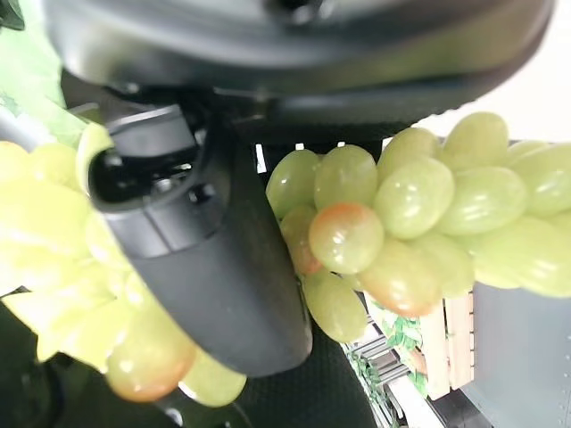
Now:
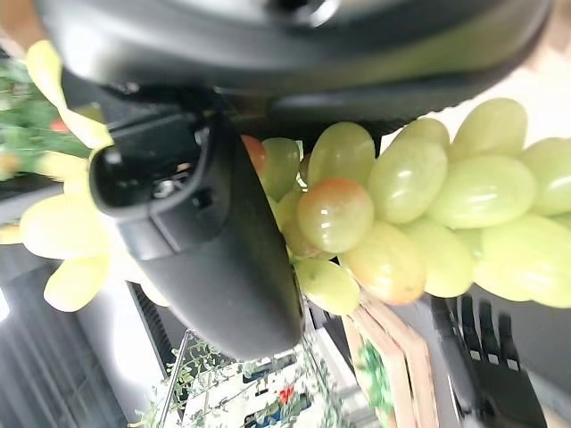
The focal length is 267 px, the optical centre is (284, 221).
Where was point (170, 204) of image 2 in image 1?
moved
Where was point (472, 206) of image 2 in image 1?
moved
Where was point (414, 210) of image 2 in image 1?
moved
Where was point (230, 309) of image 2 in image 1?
moved
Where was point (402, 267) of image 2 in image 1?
moved
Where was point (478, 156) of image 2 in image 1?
moved
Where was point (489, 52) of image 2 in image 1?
on the gripper
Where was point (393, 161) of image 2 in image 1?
moved
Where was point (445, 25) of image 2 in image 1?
on the gripper
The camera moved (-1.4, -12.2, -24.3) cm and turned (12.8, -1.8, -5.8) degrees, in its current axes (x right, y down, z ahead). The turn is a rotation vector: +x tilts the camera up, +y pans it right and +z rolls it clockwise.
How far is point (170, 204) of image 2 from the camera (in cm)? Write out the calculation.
In image 1: it moved, so can't triangulate
Depth by eye ≈ 5.1 cm
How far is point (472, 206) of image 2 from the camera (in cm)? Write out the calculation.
In image 1: it moved, so can't triangulate
Depth by eye ≈ 8.6 cm
